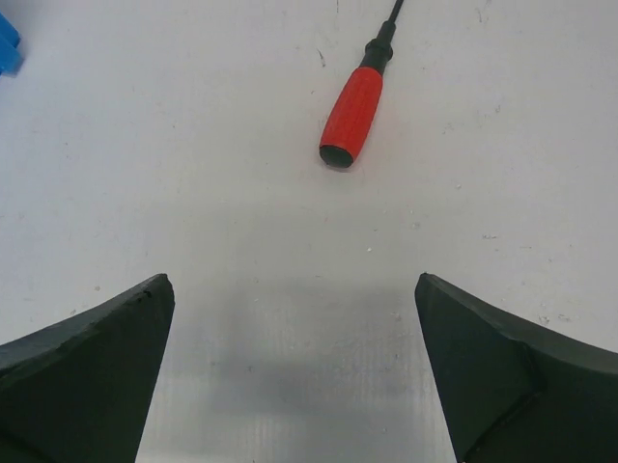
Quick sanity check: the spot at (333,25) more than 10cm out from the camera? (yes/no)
Yes.

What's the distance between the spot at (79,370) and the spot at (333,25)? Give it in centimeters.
approx 24.4cm

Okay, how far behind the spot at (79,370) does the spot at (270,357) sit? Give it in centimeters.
About 11.4cm further away.

